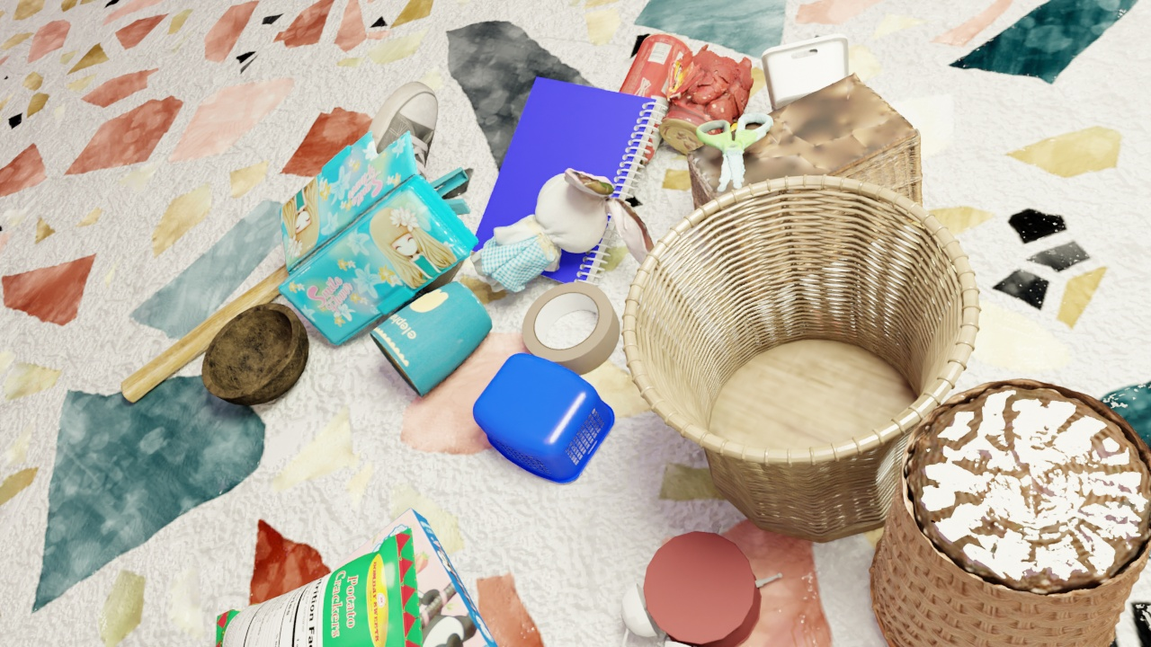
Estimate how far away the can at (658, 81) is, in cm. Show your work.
Endpoints: (689, 48), (643, 162)
Physical size ≈ 14.0 cm
Size in the image = √((689 - 643)² + (162 - 48)²) = 123 px
Focal length ≈ 830 px
Distance from the camera = focal length × physical size / size in the image = 830 × 14.0 / 123 = 94.5 cm
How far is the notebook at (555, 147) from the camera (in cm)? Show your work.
Endpoints: (617, 91), (546, 277)
Physical size ≈ 21.5 cm
Size in the image = √((617 - 546)² + (277 - 91)²) = 199 px
Distance from the camera = focal length × physical size / size in the image = 830 × 21.5 / 199 = 89.7 cm
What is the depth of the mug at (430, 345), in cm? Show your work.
Endpoints: (393, 366), (478, 298)
Physical size ≈ 11.2 cm
Size in the image = √((478 - 393)² + (366 - 298)²) = 109 px
Distance from the camera = focal length × physical size / size in the image = 830 × 11.2 / 109 = 85.3 cm
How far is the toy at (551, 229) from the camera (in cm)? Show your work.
Endpoints: (471, 260), (640, 218)
Physical size ≈ 17.5 cm
Size in the image = √((640 - 471)² + (260 - 218)²) = 174 px
Distance from the camera = focal length × physical size / size in the image = 830 × 17.5 / 174 = 83.5 cm
